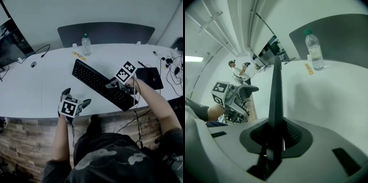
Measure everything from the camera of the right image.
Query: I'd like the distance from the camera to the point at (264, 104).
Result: From the lens, the point at (264, 104) is about 14.9 in away.
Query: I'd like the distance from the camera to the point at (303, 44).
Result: From the lens, the point at (303, 44) is about 10.8 in away.
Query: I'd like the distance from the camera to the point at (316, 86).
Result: From the lens, the point at (316, 86) is about 8.5 in away.
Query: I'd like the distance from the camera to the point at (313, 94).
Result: From the lens, the point at (313, 94) is about 8.1 in away.
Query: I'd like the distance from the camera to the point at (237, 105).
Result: From the lens, the point at (237, 105) is about 7.1 in away.
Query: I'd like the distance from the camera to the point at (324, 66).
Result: From the lens, the point at (324, 66) is about 9.3 in away.
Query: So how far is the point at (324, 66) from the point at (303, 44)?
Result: Straight-line distance, the point at (324, 66) to the point at (303, 44): 8.1 in.
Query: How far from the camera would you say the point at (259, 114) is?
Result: The point at (259, 114) is at a depth of 13.5 in.
